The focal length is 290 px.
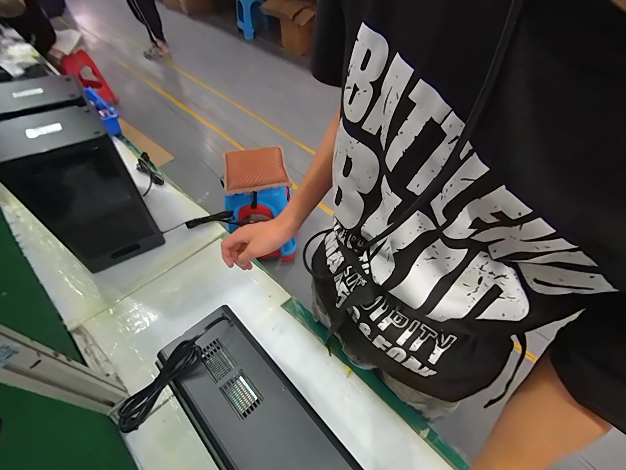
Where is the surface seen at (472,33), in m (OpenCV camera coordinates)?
(0.094, -0.119, 0.172)

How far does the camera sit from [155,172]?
1.008 metres

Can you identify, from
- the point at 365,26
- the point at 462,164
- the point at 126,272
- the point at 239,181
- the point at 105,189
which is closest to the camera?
the point at 462,164

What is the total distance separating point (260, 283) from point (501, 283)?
60.0 cm

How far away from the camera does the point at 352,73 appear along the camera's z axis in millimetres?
248

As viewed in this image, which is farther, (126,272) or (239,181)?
(239,181)

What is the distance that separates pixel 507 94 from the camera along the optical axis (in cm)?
16.4

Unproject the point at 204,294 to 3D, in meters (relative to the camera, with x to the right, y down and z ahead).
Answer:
(-0.279, 0.152, 0.748)

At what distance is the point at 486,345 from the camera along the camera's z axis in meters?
0.361

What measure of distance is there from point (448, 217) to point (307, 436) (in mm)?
375

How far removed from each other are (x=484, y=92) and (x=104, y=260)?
877mm

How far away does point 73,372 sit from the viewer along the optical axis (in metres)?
0.456

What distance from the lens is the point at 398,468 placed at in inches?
21.89

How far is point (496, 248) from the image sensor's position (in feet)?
0.795

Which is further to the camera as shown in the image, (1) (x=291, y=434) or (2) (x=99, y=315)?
(2) (x=99, y=315)

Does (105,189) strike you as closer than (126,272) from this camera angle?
Yes

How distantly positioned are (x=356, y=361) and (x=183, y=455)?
1.181ft

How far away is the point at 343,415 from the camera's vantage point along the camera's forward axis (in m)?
0.597

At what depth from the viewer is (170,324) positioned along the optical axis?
0.692 metres

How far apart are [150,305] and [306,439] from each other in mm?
507

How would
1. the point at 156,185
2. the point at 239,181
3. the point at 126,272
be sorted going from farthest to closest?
the point at 239,181 > the point at 156,185 > the point at 126,272

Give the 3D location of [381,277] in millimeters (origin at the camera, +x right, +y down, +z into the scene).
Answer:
(78, 49, 333)
